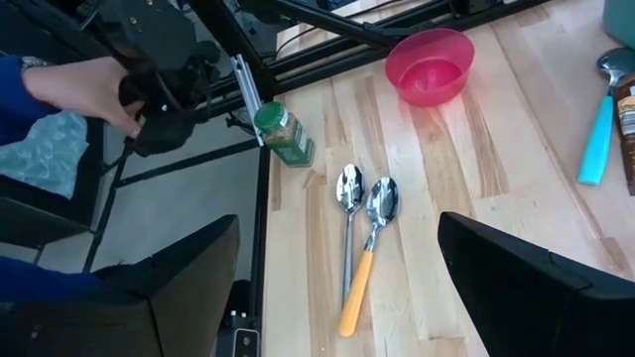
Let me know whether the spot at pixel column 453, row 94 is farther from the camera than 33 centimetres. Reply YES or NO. YES.
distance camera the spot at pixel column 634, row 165 About 32.2 centimetres.
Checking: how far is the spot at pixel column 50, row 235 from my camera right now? About 194.2 centimetres.
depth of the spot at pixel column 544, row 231 About 33.0 centimetres.
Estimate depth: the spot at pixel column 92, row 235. About 195.7 centimetres.
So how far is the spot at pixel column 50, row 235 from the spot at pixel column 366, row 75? About 226.6 centimetres.
